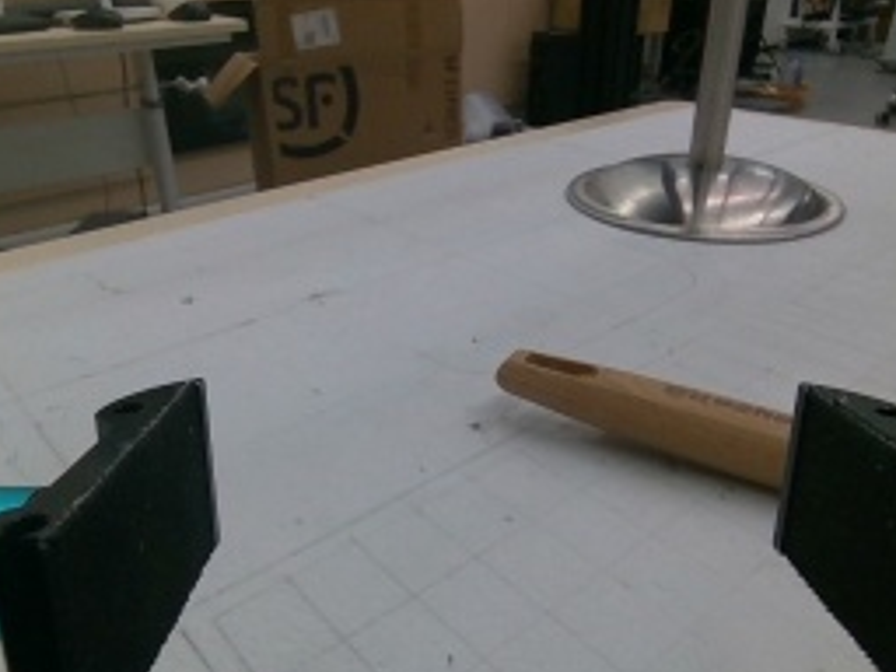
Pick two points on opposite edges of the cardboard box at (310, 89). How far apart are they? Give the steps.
Physical size ≈ 62.8 cm
Edges: (211, 96), (459, 80)
Size in the image = √((459 - 211)² + (96 - 80)²) = 249 px
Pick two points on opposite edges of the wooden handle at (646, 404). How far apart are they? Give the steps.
Physical size ≈ 1.7 cm
Edges: (635, 440), (654, 383)
Size in the image = √((654 - 635)² + (440 - 383)²) = 60 px
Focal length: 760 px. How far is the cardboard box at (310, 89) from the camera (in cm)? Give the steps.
Distance = focal length · physical size / size in the image = 760 · 62.8 / 249 = 191.7 cm
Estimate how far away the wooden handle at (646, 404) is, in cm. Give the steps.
Distance = focal length · physical size / size in the image = 760 · 1.7 / 60 = 21.5 cm
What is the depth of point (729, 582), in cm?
18.1
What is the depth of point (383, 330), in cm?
30.0
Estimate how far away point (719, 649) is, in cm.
16.4
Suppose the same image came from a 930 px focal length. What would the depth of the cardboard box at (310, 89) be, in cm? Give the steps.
Distance = focal length · physical size / size in the image = 930 · 62.8 / 249 = 234.6 cm
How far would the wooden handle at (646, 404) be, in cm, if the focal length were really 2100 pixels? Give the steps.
Distance = focal length · physical size / size in the image = 2100 · 1.7 / 60 = 59.5 cm
